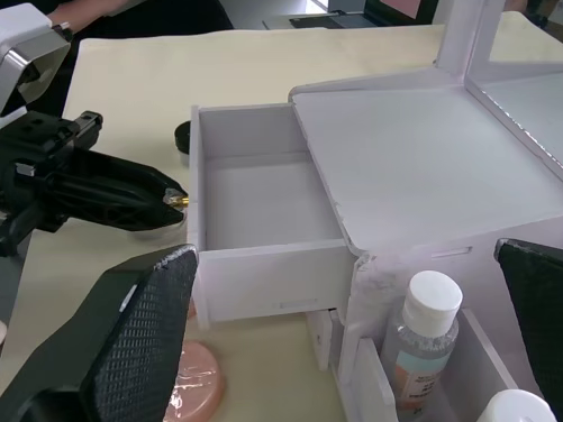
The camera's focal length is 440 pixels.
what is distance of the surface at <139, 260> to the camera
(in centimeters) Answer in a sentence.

The surface at <139, 260> is at a depth of 8.3 centimeters.

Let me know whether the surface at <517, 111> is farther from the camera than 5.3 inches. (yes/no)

Yes.

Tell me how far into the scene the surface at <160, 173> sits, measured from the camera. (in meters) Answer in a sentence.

The z-distance from the camera to the surface at <160, 173> is 0.295 meters.

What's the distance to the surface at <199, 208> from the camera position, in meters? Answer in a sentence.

The distance from the camera to the surface at <199, 208> is 0.238 meters.

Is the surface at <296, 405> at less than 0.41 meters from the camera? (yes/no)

Yes.

